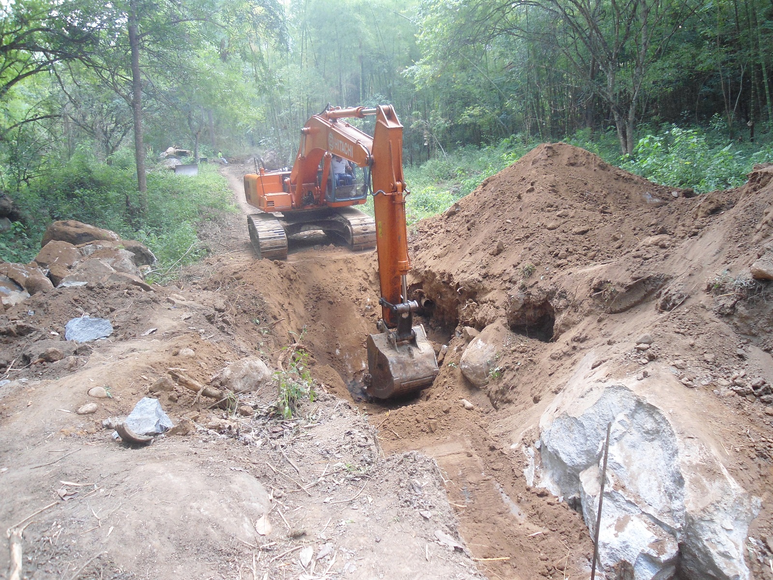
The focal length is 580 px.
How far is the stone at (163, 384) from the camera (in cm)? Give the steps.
Edge pixels: (148, 387), (174, 385)
Real span ≈ 20.7 cm
Span in pixels = √((174 - 148)² + (387 - 385)²) = 26 px
Depth = focal length × real span / span in pixels = 580 × 20.7 / 26 = 461.8 cm
